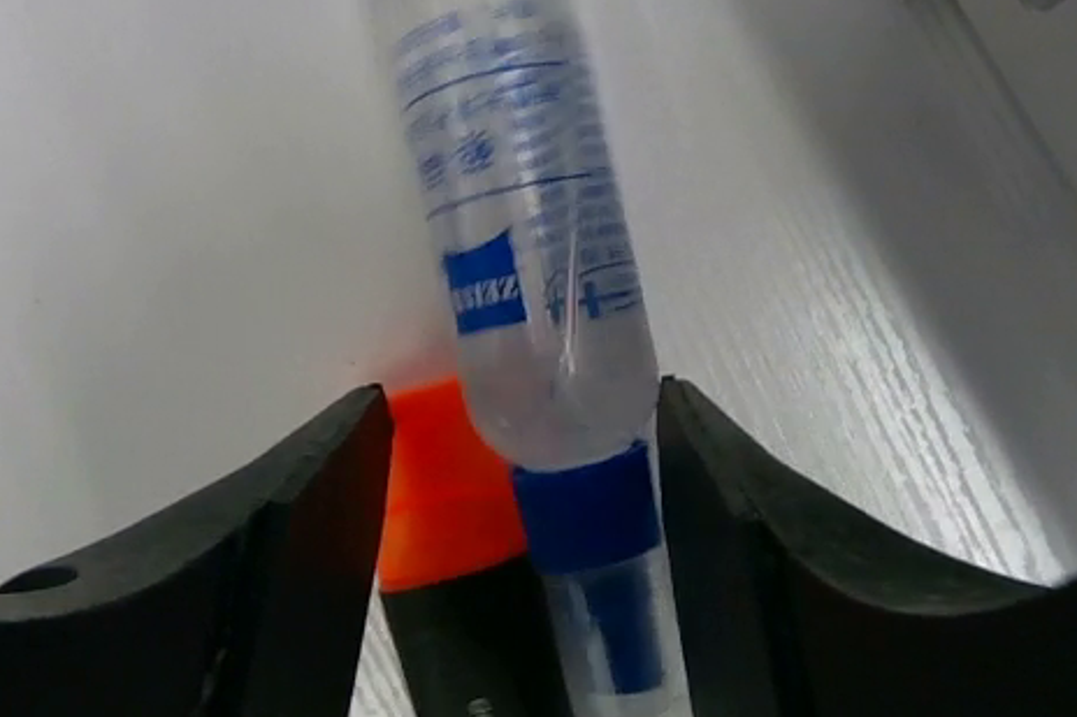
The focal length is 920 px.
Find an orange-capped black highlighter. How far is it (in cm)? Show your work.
Location: (451, 500)
Endpoints: (397, 640), (545, 600)
Size in pixels = √((545 − 397)² + (640 − 600)²) = 153 px
Actual size ≈ 2.5 cm
Distance = focal length × actual size / size in pixels = 920 × 2.5 / 153 = 15.0 cm
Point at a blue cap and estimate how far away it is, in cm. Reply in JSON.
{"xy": [590, 511], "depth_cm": 14.0}
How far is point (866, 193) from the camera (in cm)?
16.1
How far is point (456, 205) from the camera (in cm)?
13.9
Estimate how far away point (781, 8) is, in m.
0.163
